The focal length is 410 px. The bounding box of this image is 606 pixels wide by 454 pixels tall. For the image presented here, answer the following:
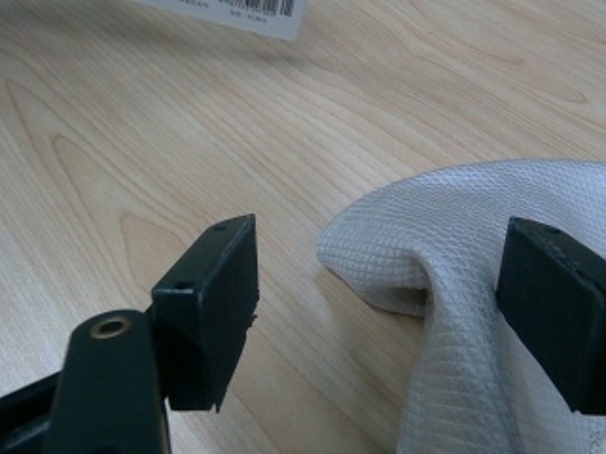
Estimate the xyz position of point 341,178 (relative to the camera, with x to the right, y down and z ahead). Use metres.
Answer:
(0.018, -0.022, 0.184)

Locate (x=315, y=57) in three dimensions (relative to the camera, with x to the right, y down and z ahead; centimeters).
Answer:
(0.7, -9.5, 23.1)

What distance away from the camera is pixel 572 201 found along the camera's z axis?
15.9cm

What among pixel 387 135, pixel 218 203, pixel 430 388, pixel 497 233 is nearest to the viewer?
pixel 430 388

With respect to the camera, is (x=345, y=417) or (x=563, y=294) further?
(x=345, y=417)

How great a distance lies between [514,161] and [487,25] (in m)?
0.142

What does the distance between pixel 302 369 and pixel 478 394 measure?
6.9cm

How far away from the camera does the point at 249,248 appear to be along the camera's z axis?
0.096m

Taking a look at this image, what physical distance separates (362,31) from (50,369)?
228mm

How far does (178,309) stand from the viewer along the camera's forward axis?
0.069 m

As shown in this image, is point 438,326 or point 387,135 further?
point 387,135

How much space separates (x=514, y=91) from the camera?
218 mm

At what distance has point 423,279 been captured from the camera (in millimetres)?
112

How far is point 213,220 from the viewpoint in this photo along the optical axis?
0.567 feet

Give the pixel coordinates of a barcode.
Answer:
(249, 12)

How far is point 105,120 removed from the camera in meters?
0.203

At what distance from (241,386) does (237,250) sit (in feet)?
0.229

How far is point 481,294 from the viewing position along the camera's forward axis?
0.096 meters
